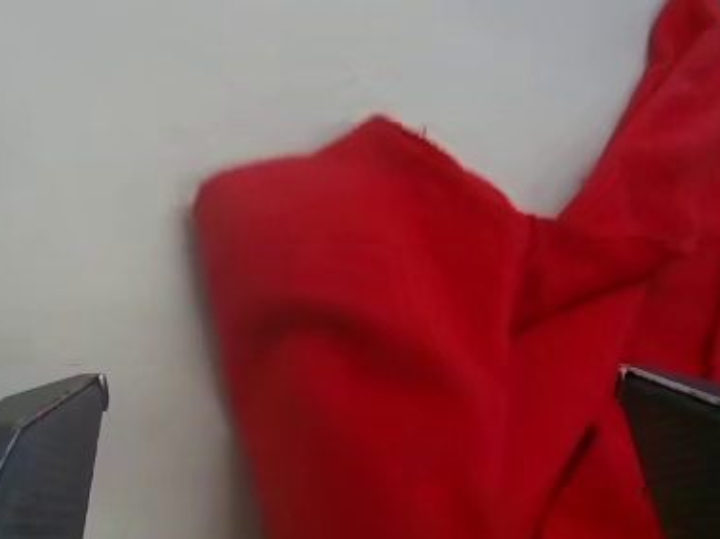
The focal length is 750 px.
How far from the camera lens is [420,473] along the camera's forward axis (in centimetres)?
12.8

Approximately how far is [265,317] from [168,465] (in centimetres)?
4.1

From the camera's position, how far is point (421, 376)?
0.485 ft

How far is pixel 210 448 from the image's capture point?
0.13 metres

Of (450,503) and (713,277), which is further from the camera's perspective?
(713,277)

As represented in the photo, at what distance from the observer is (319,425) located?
0.428 feet

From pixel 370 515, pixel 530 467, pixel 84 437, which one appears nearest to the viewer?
pixel 84 437

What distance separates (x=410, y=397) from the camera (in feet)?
0.45

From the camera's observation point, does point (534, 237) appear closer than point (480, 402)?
No

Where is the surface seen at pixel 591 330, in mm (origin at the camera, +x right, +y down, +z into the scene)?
(62, 17, 210)

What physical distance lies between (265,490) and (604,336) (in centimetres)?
11.8

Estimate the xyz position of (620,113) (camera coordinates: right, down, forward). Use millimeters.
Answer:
(90, -54, 276)

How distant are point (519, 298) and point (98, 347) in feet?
0.35

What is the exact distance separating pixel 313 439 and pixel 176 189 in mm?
63

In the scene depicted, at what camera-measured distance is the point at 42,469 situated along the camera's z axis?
0.239 feet

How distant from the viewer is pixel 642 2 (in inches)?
13.22

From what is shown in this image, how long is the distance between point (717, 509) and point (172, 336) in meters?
0.10

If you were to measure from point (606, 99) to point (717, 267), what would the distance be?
0.227ft

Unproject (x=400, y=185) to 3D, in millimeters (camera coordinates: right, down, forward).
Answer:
(9, -20, 187)

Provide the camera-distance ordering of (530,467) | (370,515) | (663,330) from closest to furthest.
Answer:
(370,515) < (530,467) < (663,330)

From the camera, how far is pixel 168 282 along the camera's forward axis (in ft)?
0.48

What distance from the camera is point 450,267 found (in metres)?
0.18
